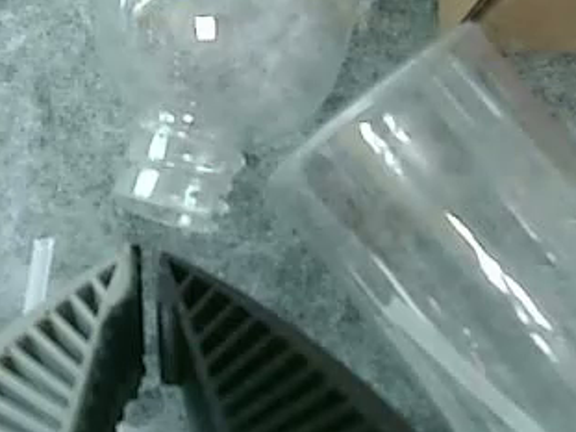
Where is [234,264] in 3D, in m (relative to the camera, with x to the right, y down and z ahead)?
(-0.010, 0.009, 0.154)

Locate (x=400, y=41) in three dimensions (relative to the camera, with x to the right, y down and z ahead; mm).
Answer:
(23, -35, 168)

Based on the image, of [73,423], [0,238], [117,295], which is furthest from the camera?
[0,238]

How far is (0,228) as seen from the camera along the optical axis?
152 mm

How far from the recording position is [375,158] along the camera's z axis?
154mm

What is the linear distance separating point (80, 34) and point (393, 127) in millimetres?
64

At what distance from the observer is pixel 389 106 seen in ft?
0.512

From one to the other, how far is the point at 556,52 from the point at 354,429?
10.4 centimetres

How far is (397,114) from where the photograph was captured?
6.13 inches

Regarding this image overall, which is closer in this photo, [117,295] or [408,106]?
[117,295]

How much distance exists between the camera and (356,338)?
0.153m

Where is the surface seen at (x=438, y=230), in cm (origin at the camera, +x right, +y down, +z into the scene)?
(2.7, 0.3, 15.3)

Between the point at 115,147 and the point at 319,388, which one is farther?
the point at 115,147

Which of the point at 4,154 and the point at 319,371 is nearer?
the point at 319,371

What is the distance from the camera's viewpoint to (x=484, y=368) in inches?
5.88

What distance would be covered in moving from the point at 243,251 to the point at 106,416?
53mm

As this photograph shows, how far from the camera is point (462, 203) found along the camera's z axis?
0.154m

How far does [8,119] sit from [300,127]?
0.185 feet

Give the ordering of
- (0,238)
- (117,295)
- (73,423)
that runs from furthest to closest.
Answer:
(0,238), (117,295), (73,423)

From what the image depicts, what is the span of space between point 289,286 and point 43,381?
6.0cm

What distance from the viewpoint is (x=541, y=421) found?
148 mm

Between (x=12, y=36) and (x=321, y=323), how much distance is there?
0.082m

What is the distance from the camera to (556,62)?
0.558 ft
